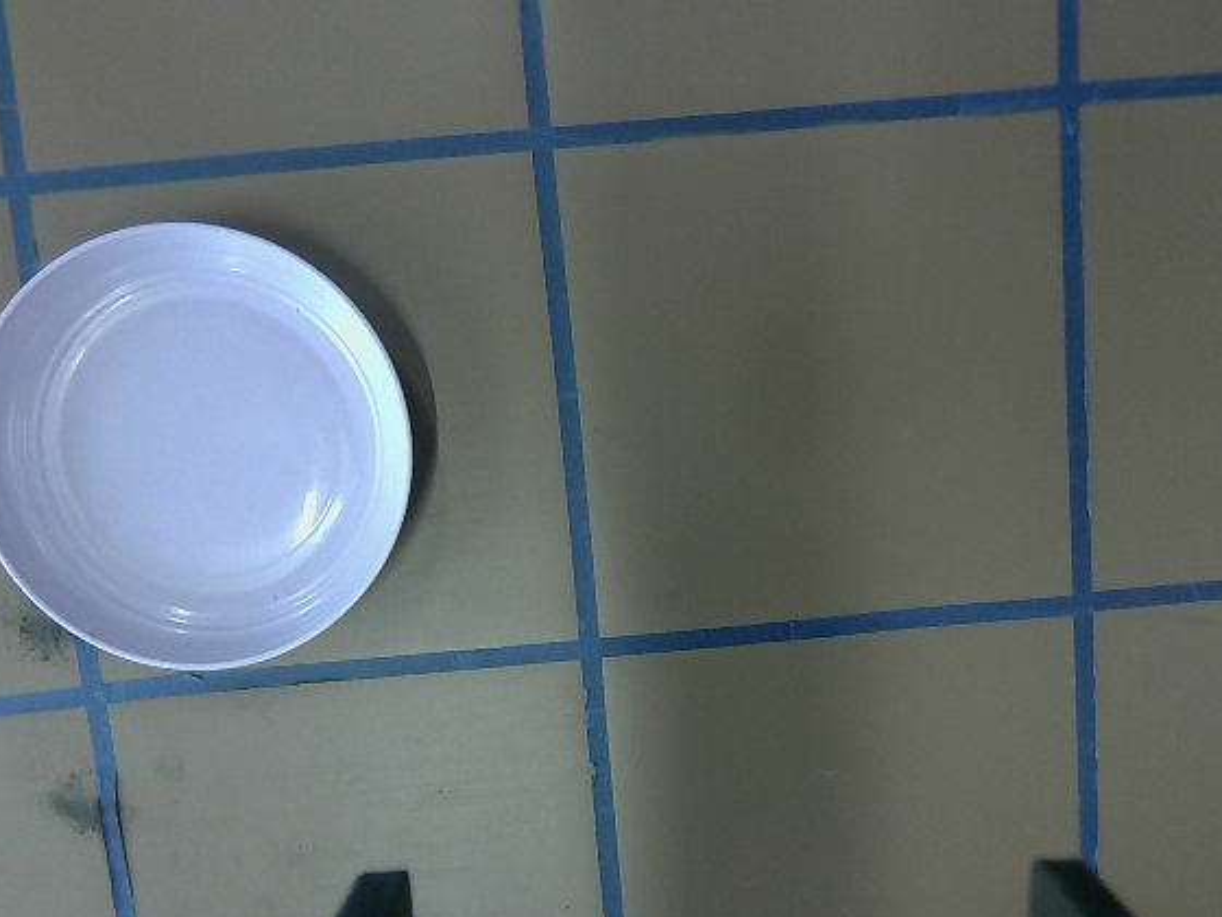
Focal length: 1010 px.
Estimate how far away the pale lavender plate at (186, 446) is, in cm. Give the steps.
True size ≈ 20.2 cm
Opposite edges: (72, 635), (303, 259)
Size in the image = √((303 - 72)² + (635 - 259)²) = 441 px
Depth = focal length · true size / size in the image = 1010 · 20.2 / 441 = 46.3 cm
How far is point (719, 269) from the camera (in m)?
0.472
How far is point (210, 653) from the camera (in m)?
0.471
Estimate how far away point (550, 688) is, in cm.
49.4
